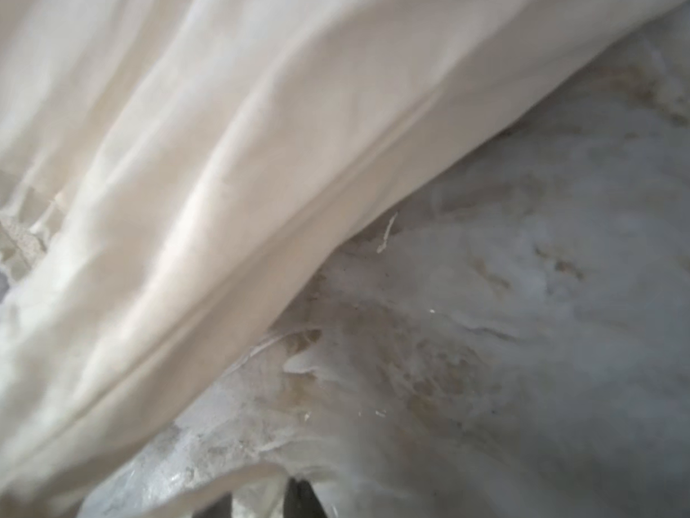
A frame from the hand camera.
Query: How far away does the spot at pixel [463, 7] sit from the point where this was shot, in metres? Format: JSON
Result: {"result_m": 0.074}
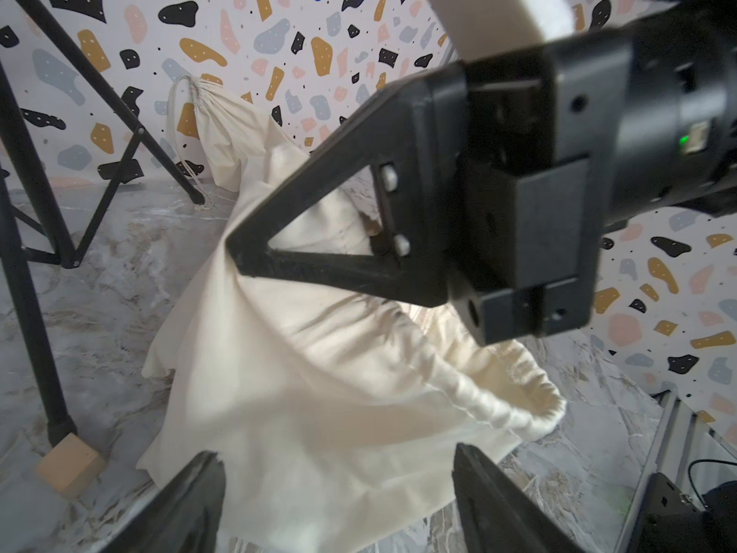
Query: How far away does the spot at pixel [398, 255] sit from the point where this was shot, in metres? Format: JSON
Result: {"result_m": 0.104}
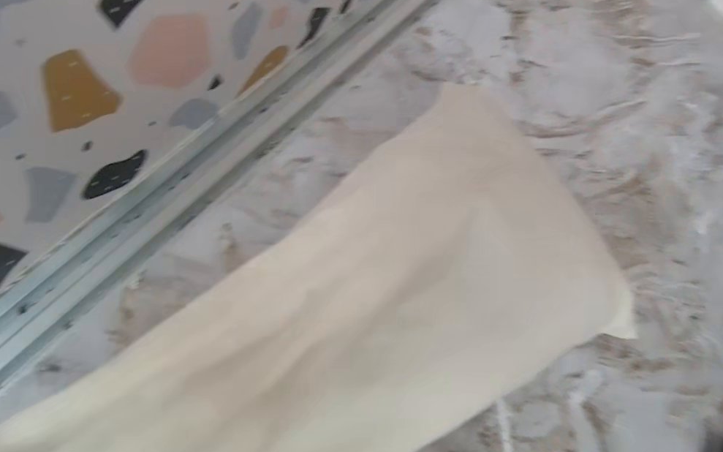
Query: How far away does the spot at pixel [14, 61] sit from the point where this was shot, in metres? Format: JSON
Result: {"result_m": 0.251}
